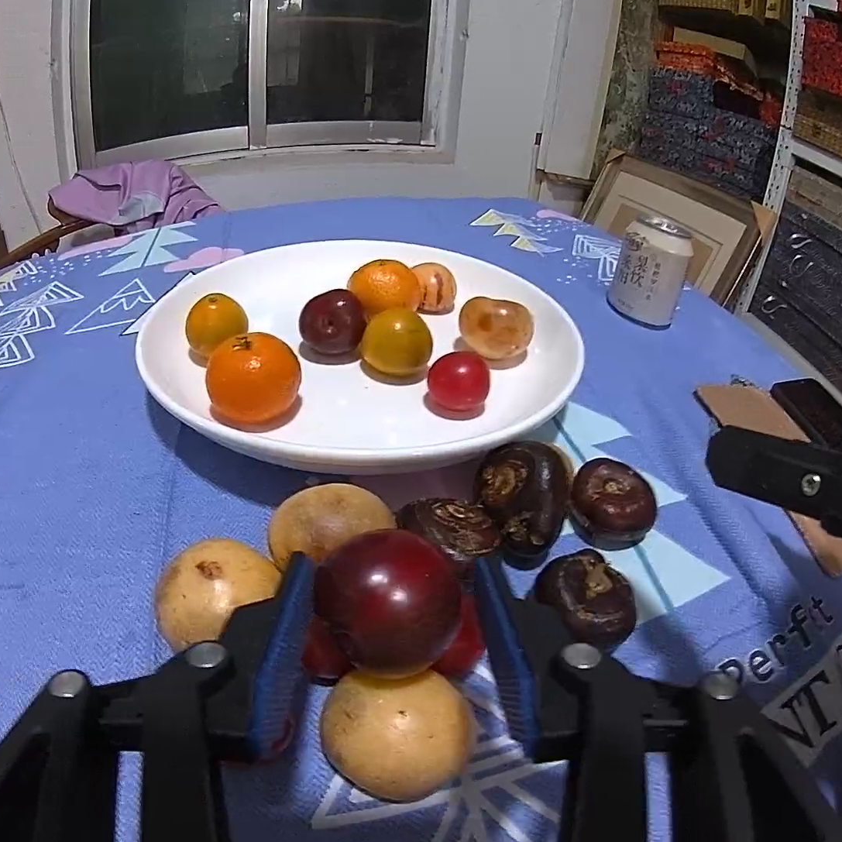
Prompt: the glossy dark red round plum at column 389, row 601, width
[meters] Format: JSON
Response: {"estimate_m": 0.037}

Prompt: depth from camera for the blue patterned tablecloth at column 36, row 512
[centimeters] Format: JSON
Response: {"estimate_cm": 18.3}

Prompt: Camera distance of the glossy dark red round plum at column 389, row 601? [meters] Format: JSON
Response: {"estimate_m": 0.108}

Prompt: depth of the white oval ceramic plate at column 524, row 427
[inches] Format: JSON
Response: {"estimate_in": 7.5}

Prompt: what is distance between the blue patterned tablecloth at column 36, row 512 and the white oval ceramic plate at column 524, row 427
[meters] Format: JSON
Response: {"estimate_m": 0.231}

